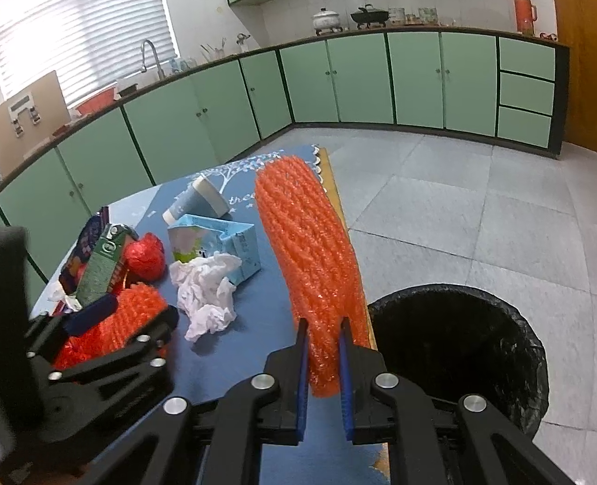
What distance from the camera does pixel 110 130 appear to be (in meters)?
1.223

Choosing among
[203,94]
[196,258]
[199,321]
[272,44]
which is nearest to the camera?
[199,321]

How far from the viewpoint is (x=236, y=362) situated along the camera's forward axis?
206 millimetres

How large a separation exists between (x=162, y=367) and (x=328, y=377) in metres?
0.082

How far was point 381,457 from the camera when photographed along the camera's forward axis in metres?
0.130

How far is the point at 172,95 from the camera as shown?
4.734 feet

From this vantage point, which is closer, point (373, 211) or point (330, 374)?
point (330, 374)

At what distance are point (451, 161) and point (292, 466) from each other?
1635mm

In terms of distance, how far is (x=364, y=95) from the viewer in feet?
6.076

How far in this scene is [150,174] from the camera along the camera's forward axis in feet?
4.931

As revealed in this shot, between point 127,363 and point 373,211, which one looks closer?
point 127,363

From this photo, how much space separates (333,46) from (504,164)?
140.3 cm

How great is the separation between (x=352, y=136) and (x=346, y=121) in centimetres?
22.5

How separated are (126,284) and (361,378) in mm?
308

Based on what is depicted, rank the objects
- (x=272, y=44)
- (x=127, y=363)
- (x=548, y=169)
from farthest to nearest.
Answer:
(x=272, y=44), (x=548, y=169), (x=127, y=363)

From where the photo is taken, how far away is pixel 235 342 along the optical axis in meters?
0.222

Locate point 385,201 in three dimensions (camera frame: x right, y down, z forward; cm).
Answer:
(38.5, -18.6, 122.9)

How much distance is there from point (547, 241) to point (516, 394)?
83.4cm

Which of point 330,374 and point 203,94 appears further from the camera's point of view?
point 203,94

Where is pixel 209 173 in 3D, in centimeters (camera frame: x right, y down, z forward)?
(-17.4, -13.4, 53.0)

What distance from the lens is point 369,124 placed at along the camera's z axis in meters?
1.984

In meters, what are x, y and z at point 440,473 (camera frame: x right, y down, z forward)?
(0.028, 0.047, 0.039)

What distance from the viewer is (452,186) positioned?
120.7 centimetres
